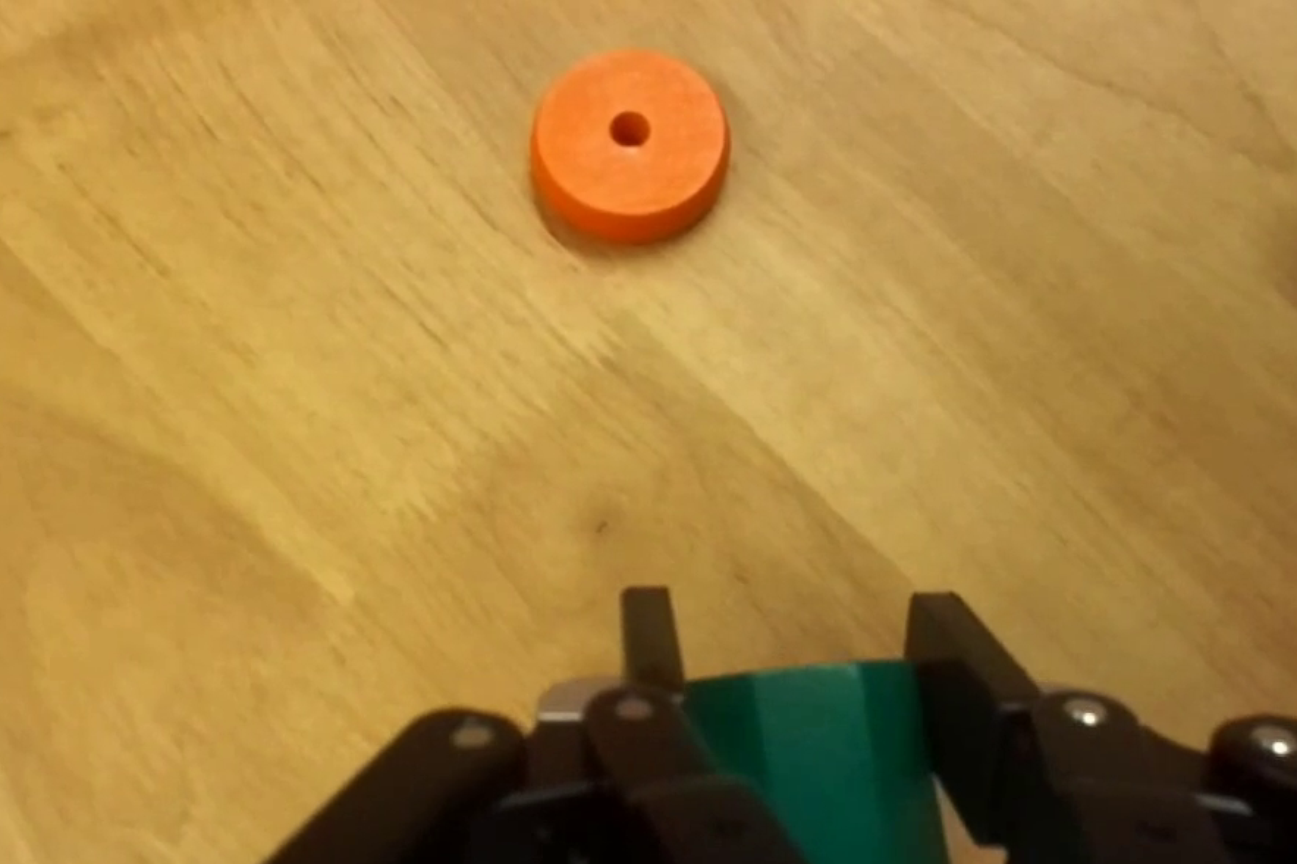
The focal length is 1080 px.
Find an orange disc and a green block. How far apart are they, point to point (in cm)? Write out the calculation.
Orange disc: pixel (631, 119), depth: about 20.1 cm
Green block: pixel (807, 731), depth: about 15.1 cm
Difference in the image plane: about 10.8 cm
Depth difference = 20.1 - 15.1 = 5.0 cm
Straight-line distance = sqrt(difference in the image plane^2 + depth difference^2) = sqrt(10.8^2 + 5.0^2) = 11.9 cm
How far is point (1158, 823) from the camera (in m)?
0.098
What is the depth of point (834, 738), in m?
0.150
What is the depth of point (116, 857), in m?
0.182
